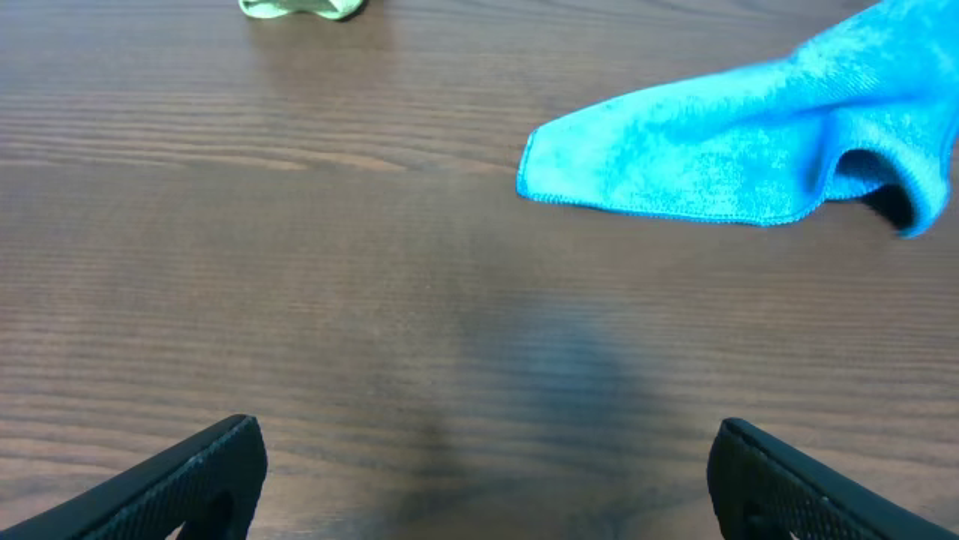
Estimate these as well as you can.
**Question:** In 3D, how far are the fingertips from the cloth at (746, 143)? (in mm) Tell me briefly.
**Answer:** The cloth at (746, 143) is 288 millimetres away.

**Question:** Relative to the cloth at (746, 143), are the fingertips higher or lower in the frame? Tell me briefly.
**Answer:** The fingertips are lower in the frame.

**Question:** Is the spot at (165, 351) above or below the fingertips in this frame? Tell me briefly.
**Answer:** The spot at (165, 351) appears above the fingertips in the frame.

